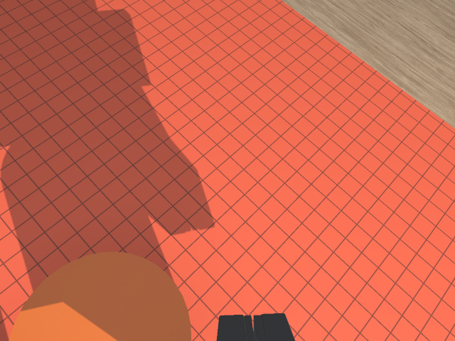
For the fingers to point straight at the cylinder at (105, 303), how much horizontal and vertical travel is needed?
It needs 4.8cm left and 1.6cm up.
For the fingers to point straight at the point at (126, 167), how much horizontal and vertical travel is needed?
It needs 5.9cm left and 3.8cm up.
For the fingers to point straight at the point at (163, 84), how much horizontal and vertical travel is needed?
It needs 4.3cm left and 7.6cm up.
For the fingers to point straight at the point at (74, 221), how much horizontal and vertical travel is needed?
It needs 8.0cm left and 1.8cm up.
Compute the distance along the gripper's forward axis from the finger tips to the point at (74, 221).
5.3cm forward.
